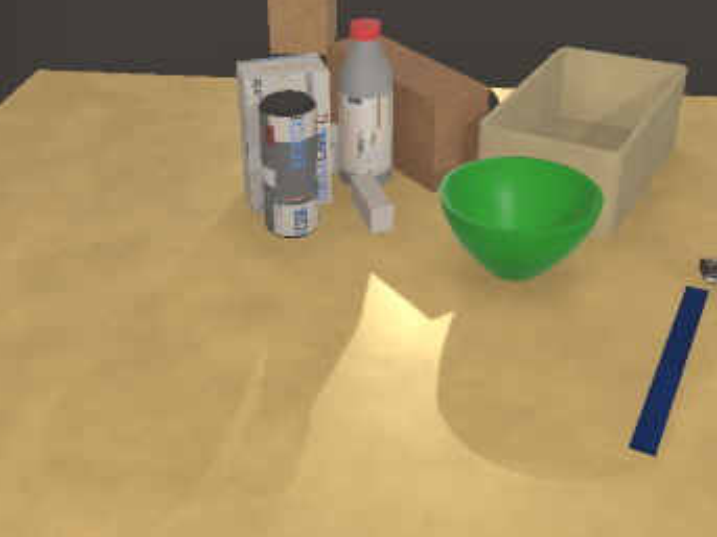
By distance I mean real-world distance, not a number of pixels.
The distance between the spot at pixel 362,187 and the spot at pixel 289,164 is 0.102 m.
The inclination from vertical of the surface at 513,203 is 32 degrees.
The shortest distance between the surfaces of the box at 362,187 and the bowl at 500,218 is 0.064 m.
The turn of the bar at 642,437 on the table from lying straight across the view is 65 degrees.
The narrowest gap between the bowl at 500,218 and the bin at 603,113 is 0.013 m.
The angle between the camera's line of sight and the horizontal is 33 degrees.
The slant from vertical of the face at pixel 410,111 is 0 degrees.
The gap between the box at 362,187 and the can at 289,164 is 0.042 m.
